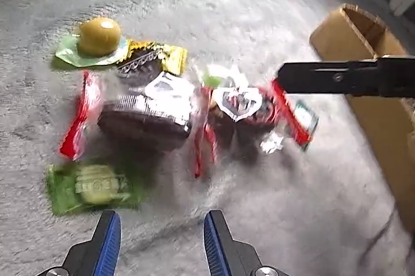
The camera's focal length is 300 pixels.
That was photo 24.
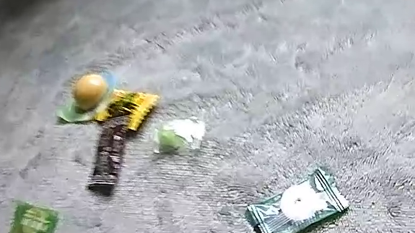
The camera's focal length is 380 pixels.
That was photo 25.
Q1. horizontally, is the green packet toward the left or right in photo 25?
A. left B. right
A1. B

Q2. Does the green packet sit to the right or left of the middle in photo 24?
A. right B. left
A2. B

